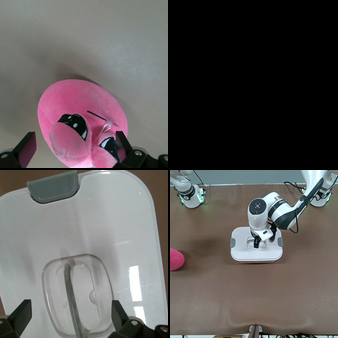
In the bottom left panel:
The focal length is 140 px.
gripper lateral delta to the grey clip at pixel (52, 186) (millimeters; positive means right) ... -24
